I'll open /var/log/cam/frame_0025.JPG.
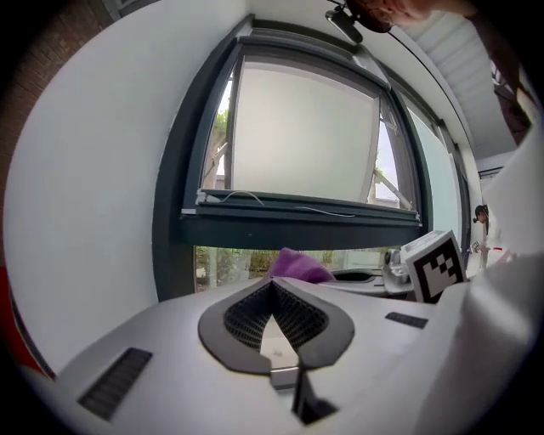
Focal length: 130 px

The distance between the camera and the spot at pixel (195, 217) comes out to 258 mm.
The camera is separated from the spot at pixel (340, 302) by 63 mm.
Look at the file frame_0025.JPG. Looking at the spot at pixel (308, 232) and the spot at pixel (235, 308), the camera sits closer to the spot at pixel (235, 308).
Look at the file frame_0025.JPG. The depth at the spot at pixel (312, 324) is 62 mm.
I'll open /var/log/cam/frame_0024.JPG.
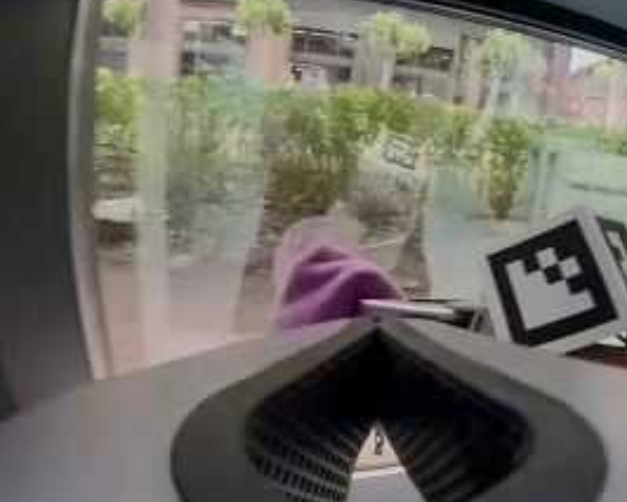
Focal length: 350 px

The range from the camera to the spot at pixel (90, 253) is 333 mm.
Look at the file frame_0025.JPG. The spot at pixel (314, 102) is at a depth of 500 mm.
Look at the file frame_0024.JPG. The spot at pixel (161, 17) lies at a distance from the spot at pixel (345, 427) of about 327 mm.
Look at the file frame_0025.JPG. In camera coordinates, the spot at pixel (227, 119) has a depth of 486 mm.
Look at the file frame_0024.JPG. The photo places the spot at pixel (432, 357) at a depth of 89 mm.
